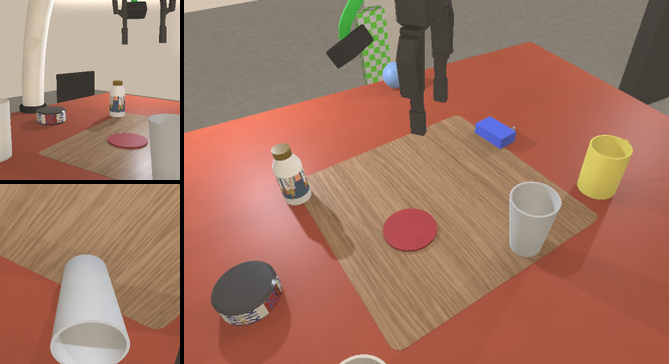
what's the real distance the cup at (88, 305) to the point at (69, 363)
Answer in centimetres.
6.3
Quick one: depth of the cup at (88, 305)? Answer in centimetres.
28.3
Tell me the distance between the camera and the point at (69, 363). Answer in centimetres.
30.8
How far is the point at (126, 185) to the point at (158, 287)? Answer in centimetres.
14.1
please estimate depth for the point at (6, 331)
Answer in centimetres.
42.7
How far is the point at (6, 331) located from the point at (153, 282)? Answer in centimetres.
19.8
